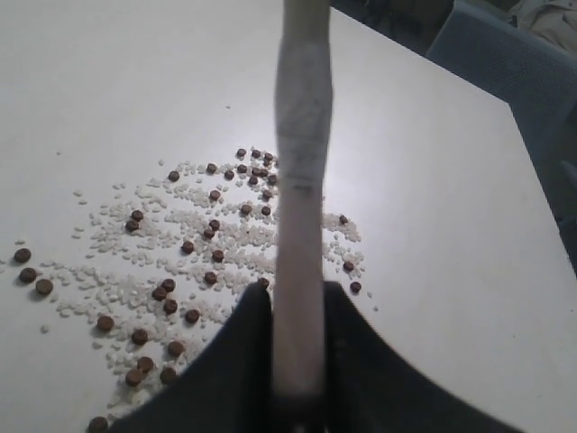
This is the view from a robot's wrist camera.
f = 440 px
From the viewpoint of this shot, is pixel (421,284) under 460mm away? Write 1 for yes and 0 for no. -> 1
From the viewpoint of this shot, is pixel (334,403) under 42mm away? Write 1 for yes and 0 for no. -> 0
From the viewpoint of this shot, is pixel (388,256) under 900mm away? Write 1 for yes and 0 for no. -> 1
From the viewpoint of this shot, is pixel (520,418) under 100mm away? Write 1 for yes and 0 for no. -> 0
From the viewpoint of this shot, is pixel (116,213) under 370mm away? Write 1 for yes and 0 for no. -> 1
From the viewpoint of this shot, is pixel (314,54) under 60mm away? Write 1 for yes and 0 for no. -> 0
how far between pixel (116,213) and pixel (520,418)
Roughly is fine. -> ~298mm.
